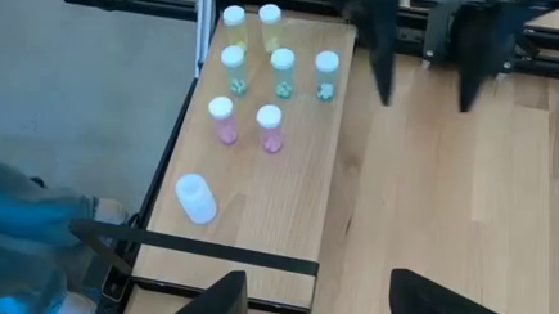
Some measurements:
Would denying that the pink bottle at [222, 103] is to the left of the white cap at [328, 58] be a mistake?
Yes

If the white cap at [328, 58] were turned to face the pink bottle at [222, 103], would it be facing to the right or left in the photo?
Left

